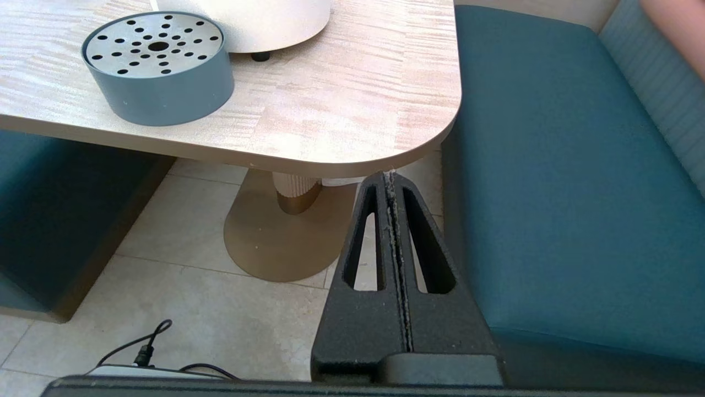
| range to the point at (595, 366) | 0.604 metres |
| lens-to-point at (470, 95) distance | 0.918 metres |
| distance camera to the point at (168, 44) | 0.329 metres |
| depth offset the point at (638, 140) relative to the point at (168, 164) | -0.337 metres |
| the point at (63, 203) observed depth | 0.775 metres |
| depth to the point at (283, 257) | 1.043 metres |
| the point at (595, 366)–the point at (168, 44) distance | 0.783 metres |
